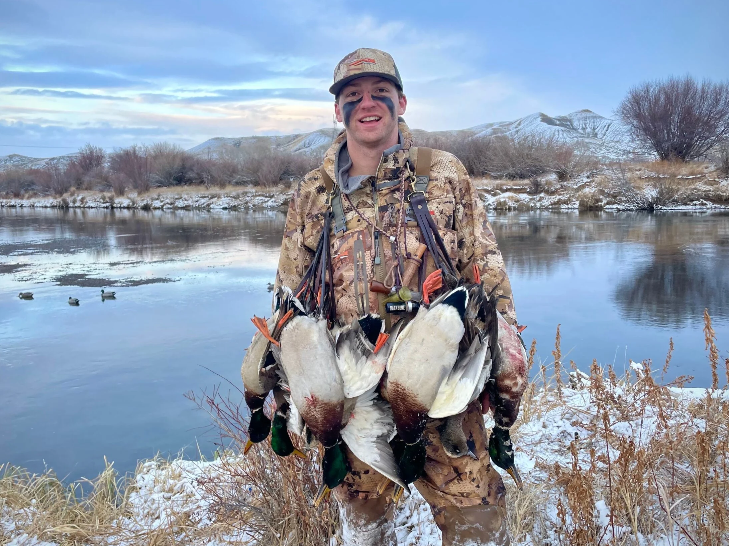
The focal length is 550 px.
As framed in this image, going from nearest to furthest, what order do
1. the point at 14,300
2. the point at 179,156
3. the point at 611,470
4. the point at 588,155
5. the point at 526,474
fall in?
the point at 611,470, the point at 526,474, the point at 14,300, the point at 588,155, the point at 179,156

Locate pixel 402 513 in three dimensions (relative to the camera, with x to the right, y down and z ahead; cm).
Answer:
(22, 140, 323)

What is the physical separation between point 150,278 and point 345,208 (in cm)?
988

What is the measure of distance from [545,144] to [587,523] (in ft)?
117

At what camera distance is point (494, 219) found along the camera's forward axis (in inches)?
876

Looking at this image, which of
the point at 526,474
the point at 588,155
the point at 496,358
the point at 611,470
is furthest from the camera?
the point at 588,155

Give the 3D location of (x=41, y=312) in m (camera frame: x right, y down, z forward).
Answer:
(-5.17, 0.63, 8.57)

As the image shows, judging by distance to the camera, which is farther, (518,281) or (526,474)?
(518,281)

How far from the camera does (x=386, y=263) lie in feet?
7.59

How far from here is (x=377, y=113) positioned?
2379mm

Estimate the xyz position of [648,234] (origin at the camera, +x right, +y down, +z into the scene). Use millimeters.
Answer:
(8075, -1094, 15950)

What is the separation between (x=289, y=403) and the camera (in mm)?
2173

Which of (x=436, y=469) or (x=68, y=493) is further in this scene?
(x=68, y=493)

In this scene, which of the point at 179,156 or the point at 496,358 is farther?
the point at 179,156

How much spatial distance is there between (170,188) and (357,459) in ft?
132

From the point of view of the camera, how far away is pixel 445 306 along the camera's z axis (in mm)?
1820

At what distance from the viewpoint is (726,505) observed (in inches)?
105

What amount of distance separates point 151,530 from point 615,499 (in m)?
2.55

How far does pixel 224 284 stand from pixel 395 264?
8.64 meters

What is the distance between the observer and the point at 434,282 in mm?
2140

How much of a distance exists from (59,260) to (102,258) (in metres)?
1.00

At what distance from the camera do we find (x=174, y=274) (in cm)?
1162

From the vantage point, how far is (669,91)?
116 feet
